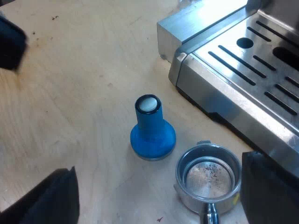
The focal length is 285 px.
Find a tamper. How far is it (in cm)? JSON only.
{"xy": [152, 133], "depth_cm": 28.7}
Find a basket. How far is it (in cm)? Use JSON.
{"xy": [209, 178], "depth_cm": 27.7}
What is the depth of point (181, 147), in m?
0.32
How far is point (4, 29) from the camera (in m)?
0.13
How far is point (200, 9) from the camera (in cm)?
37.7
